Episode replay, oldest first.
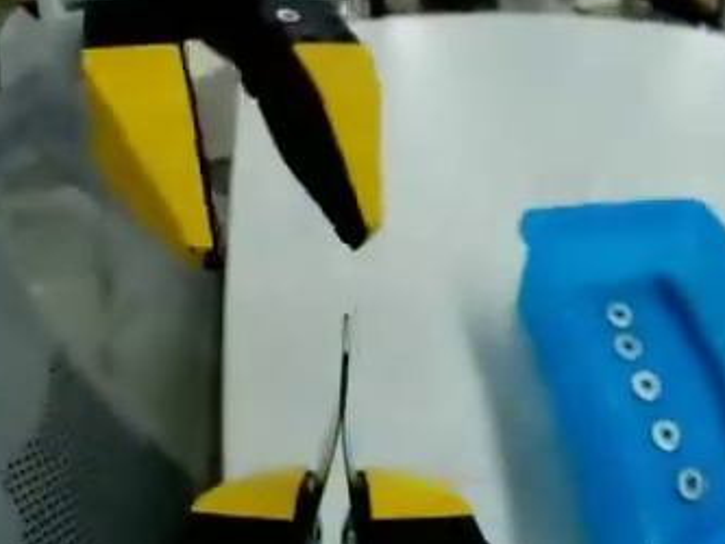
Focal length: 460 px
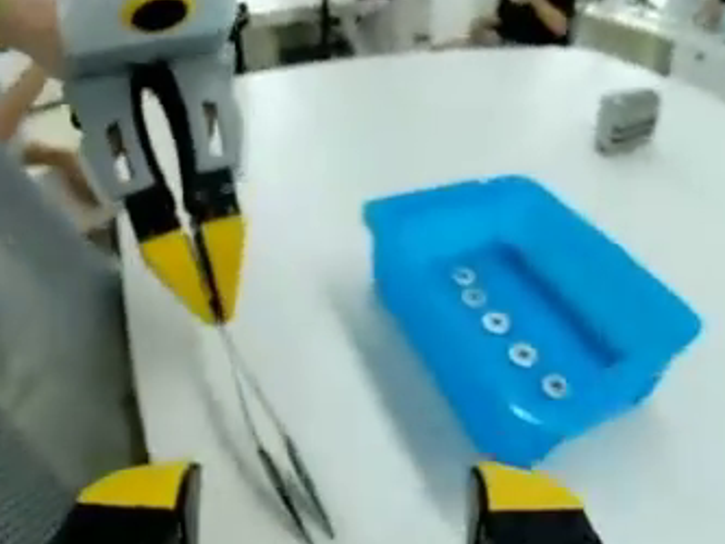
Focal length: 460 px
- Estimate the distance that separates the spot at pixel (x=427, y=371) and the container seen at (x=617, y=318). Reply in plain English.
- approx 0.112 m
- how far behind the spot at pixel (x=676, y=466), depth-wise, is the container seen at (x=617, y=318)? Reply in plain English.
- 0.052 m more distance.
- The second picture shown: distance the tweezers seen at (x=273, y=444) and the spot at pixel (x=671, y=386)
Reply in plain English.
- About 0.222 m, straight-line.
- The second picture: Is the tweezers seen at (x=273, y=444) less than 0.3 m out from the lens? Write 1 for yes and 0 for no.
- 1
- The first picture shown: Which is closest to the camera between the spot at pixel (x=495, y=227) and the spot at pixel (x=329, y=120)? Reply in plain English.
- The spot at pixel (x=329, y=120) is in front.
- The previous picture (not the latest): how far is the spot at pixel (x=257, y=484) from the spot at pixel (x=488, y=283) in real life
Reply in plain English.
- Estimated: 0.189 m.
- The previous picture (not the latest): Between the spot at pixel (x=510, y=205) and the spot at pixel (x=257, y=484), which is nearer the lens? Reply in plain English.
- The spot at pixel (x=257, y=484).
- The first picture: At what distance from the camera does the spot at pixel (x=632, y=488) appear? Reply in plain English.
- Maybe 0.117 m.
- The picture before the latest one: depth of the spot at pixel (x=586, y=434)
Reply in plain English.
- 0.156 m, roughly.
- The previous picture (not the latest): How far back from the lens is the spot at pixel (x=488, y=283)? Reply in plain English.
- Estimated at 0.250 m.
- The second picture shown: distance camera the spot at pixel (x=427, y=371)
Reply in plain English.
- Its depth is about 0.238 m.
